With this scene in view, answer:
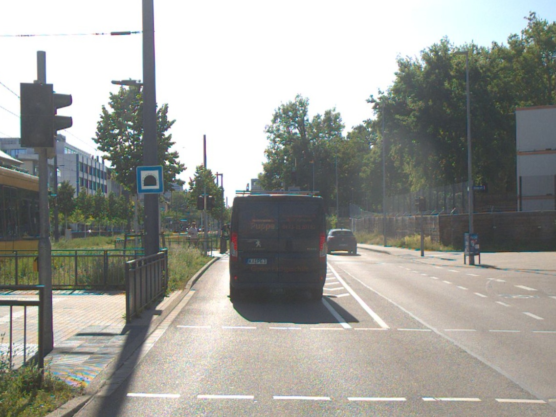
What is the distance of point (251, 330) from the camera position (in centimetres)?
1209

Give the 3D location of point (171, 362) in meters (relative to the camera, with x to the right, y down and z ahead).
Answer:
(-1.24, 1.71, 9.11)

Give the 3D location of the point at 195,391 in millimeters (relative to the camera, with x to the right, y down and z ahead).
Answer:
(-785, 1673, 7519)

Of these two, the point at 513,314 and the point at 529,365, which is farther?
the point at 513,314

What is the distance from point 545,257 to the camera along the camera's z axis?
3598 cm

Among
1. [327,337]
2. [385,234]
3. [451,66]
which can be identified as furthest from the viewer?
[451,66]

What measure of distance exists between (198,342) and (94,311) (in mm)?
4572

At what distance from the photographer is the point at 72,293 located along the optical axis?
60.0 ft

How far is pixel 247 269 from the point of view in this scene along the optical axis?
1572 cm

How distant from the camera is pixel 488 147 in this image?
210 ft

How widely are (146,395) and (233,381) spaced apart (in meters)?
1.14

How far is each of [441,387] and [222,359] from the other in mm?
2717

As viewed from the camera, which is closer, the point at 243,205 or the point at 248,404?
the point at 248,404

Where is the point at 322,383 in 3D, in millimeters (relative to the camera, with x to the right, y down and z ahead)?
(458, 1719, 8128)

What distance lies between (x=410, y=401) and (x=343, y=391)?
760mm

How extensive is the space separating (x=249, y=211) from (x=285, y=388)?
27.2 feet

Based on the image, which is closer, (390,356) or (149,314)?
(390,356)

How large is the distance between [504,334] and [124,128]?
1821 centimetres

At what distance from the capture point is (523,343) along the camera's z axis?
11.0 meters

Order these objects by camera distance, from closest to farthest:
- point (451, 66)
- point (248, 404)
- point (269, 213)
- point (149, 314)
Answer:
1. point (248, 404)
2. point (149, 314)
3. point (269, 213)
4. point (451, 66)

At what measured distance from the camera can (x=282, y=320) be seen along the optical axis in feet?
43.4

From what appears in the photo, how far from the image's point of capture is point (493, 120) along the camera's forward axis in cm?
6522

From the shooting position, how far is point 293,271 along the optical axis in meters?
15.8
